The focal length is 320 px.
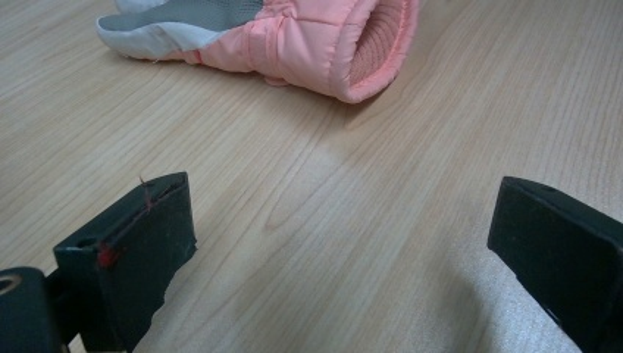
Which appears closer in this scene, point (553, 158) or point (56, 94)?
point (553, 158)

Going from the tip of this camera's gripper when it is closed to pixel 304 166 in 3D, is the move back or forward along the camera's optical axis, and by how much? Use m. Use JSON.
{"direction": "forward", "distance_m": 0.027}

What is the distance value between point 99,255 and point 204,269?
6.5 centimetres

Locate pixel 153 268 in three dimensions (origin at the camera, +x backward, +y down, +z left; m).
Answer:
(-0.074, 0.021, 0.037)

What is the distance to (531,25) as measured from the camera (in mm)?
178

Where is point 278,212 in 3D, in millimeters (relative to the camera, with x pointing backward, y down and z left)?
(-129, 14, 13)

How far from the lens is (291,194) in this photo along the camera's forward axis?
5.23 inches

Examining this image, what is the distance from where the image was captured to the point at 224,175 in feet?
0.471

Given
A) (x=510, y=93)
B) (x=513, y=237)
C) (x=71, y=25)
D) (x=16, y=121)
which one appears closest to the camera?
(x=513, y=237)

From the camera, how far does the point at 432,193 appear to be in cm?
12.5

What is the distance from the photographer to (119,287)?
0.062 meters

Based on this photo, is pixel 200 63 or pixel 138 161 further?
pixel 200 63

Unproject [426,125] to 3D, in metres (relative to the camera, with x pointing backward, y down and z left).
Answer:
(-0.145, -0.023, -0.052)

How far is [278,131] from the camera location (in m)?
0.155

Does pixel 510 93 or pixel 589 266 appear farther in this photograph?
pixel 510 93

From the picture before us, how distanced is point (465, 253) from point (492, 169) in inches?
1.56

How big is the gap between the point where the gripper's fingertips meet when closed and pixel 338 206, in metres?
0.014

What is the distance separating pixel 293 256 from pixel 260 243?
0.014 meters

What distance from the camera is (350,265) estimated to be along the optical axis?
11.2 cm

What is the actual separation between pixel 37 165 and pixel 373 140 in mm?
172

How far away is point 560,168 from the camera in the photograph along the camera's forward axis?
12.4cm

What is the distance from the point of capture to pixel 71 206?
145 millimetres

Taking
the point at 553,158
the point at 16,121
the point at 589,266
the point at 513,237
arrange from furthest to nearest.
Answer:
the point at 16,121
the point at 553,158
the point at 513,237
the point at 589,266

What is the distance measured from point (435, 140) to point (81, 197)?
0.164 m

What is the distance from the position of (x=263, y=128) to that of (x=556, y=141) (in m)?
0.128

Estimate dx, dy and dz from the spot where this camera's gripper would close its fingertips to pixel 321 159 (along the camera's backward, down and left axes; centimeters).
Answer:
(-2.8, -1.5, 0.5)

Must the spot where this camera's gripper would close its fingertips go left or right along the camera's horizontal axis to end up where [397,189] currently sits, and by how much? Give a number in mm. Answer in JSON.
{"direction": "right", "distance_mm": 25}
